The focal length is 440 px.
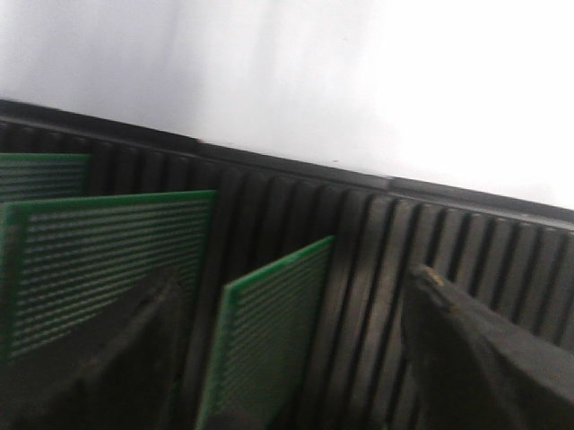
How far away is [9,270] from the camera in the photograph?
0.098 meters

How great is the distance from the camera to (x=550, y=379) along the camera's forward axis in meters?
0.067

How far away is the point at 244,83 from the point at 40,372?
0.154 meters

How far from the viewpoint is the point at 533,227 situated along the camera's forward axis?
0.164 m

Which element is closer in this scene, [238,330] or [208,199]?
[238,330]

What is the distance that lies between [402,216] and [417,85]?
0.069m

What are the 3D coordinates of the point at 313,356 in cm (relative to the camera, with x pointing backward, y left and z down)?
(-17.0, -1.0, 6.2)

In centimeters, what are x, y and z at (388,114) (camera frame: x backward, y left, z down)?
(-19.9, -4.6, -3.7)

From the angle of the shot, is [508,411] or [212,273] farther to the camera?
[212,273]

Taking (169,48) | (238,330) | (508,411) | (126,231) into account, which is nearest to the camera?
(508,411)

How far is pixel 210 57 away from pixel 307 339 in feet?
0.418

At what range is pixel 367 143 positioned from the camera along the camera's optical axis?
0.655 ft

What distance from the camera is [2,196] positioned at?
131 mm

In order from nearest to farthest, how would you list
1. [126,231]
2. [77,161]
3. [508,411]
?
[508,411], [126,231], [77,161]

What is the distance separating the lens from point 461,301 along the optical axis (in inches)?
3.72

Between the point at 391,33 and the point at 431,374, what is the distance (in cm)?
15.1

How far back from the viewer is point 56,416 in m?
0.061

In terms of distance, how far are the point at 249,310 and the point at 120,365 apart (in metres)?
0.039

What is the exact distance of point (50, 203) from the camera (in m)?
0.103

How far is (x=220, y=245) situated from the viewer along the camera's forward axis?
0.166 meters

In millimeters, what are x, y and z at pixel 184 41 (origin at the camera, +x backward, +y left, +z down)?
(-198, 46, -69)

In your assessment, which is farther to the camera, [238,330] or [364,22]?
[364,22]
